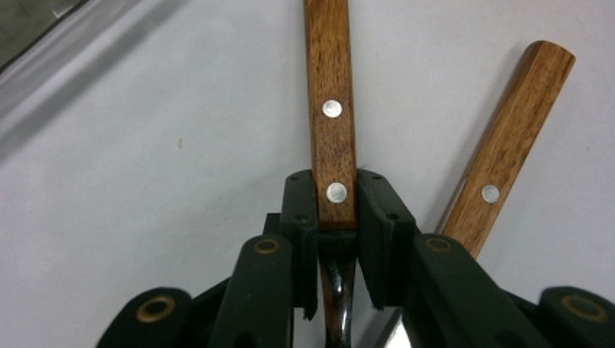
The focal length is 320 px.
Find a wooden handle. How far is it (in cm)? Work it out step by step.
Pixel: (509, 166)
Opposite edges: (484, 135), (526, 156)
Span in the image = √((526 - 484)² + (156 - 135)²) = 47 px
True span ≈ 1.5 cm
Distance from the camera = focal length × true span / span in the image = 320 × 1.5 / 47 = 10.2 cm
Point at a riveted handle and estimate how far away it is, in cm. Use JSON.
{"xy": [331, 109], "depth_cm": 8.4}
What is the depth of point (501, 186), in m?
0.105
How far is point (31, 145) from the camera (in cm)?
11.3
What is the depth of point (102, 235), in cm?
11.0
